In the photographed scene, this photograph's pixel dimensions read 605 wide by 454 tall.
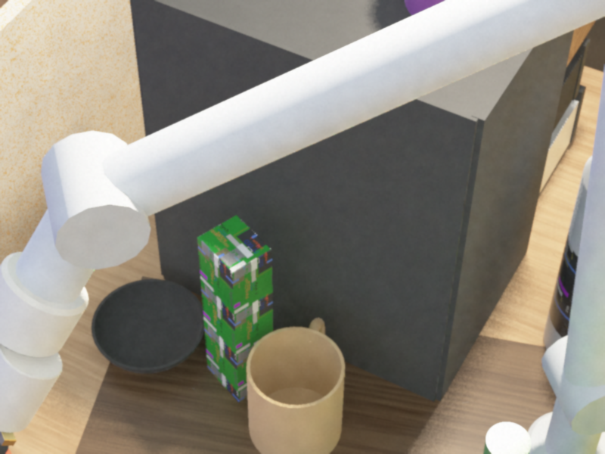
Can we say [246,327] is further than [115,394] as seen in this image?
No

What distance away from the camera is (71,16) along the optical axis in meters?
1.43

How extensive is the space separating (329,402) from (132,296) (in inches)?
10.50

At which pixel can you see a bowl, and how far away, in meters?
(148, 325), 1.314 meters

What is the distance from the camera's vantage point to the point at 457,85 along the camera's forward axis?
100.6 cm

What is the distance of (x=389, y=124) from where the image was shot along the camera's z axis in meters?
1.03

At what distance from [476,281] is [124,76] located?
593mm

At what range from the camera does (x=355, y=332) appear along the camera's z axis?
124.9 centimetres

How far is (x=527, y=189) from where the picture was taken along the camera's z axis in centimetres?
124.9

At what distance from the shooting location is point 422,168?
1.04 metres

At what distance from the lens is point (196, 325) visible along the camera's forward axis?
1.30m

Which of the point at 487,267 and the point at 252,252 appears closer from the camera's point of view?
the point at 252,252

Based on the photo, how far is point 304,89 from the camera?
0.79m

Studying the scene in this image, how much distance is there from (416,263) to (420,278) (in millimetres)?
18

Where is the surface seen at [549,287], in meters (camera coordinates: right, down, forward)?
(0.254, 0.063, 1.356)

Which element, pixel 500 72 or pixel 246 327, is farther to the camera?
pixel 246 327

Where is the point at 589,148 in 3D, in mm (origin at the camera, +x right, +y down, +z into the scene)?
(324, -88, 1488)

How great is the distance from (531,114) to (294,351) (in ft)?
1.01
